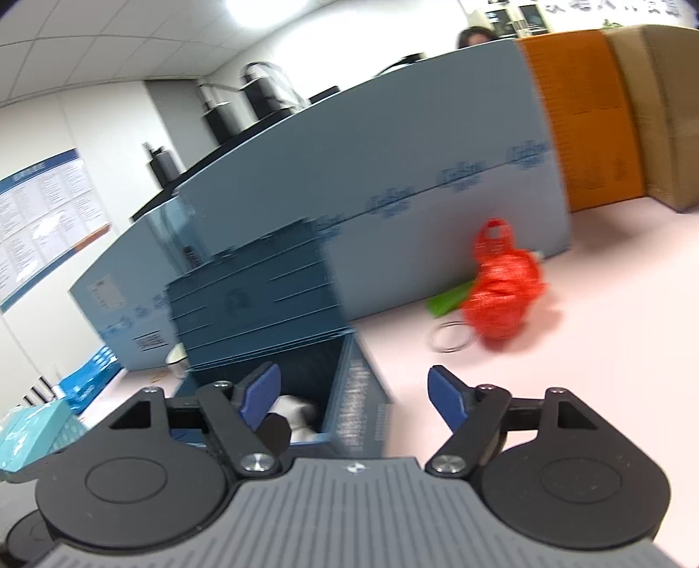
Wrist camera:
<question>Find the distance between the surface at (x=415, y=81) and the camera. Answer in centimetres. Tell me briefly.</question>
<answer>About 29.4 centimeters from the camera.</answer>
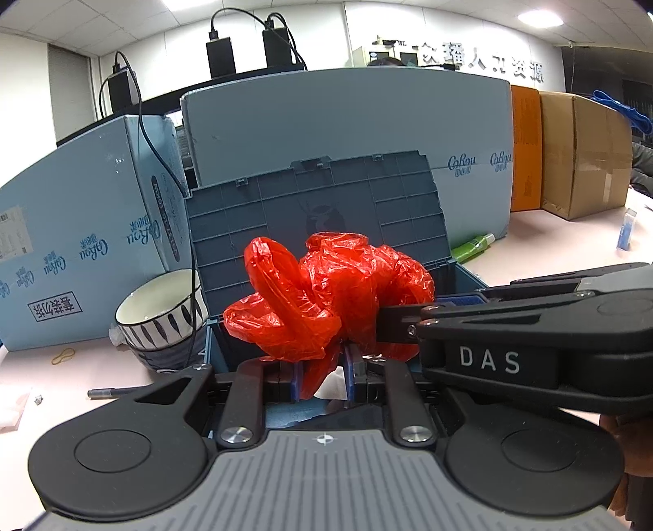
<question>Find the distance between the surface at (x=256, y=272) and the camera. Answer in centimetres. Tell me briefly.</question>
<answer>About 10.2 centimeters from the camera.</answer>
